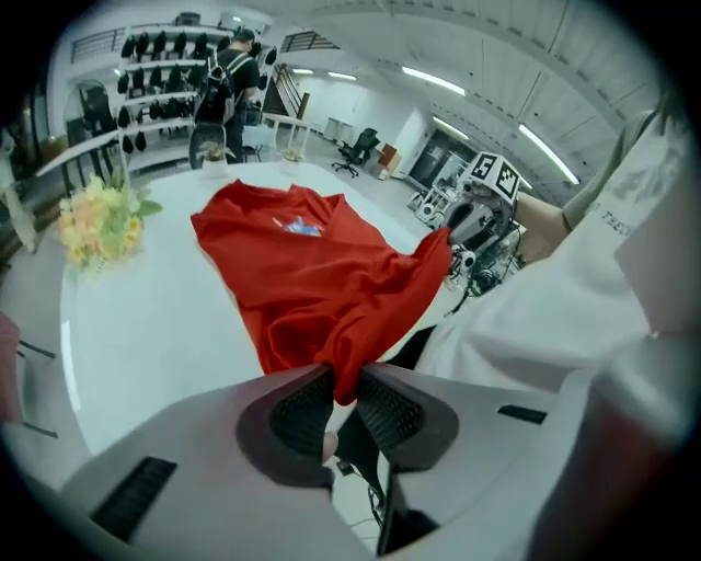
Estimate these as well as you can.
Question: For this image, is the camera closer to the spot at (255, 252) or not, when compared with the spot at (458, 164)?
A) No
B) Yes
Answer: B) Yes

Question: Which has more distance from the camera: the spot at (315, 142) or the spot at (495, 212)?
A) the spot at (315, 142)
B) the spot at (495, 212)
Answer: A) the spot at (315, 142)

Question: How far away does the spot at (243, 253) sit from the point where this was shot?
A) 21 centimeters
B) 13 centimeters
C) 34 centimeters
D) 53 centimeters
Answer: A) 21 centimeters

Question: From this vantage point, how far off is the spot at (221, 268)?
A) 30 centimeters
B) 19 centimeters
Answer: B) 19 centimeters

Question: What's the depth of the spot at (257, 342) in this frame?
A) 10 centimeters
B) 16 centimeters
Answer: B) 16 centimeters

